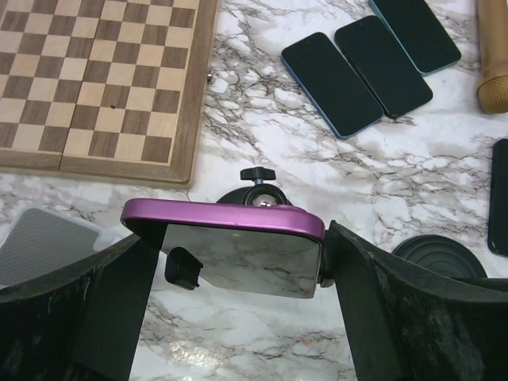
Ranked by vertical place in the image, with rank 1 nearest the top edge, which of the golden-brown microphone or the purple phone has the higher-numbered rank?
the purple phone
From the camera's perspective, if the gripper moves sideways to knock the golden-brown microphone aside, is the gripper side closest to the golden-brown microphone its right or left?
right
If a divider is placed between the purple phone and the golden-brown microphone, on which side of it in the image does the golden-brown microphone end up, right or left?
right
If two balls were rolled at equal speed straight from the camera, one to the golden-brown microphone and one to the purple phone, which object would be hit first, the golden-brown microphone or the purple phone?
the purple phone
